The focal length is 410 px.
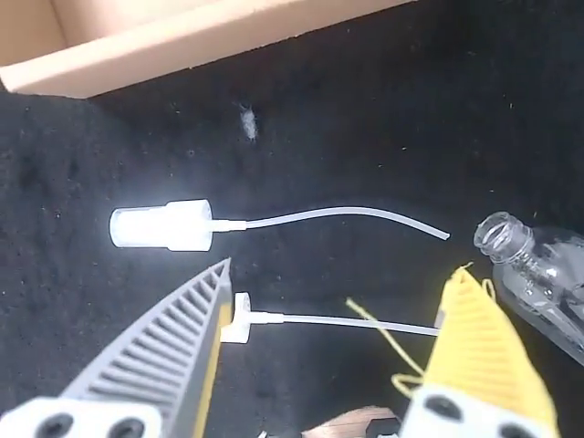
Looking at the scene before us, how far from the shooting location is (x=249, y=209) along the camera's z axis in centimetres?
21.7

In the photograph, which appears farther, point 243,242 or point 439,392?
point 243,242

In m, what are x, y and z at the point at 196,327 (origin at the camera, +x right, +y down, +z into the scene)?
(-0.023, 0.027, 0.101)

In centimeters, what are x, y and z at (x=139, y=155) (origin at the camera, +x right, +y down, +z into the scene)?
(-8.3, -3.4, 22.4)

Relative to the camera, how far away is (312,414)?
220 mm

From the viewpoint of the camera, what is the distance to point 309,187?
213mm

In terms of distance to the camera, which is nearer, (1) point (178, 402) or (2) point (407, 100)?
(1) point (178, 402)

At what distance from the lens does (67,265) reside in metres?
0.232

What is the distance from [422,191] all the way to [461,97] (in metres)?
0.049

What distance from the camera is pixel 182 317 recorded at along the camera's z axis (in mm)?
103

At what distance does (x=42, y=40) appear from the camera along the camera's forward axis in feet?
0.655

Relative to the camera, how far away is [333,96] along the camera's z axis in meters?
0.209

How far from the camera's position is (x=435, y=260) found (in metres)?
0.206

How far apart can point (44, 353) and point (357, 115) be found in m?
0.219

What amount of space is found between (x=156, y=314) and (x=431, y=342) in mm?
154

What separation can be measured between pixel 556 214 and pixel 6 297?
0.972 ft
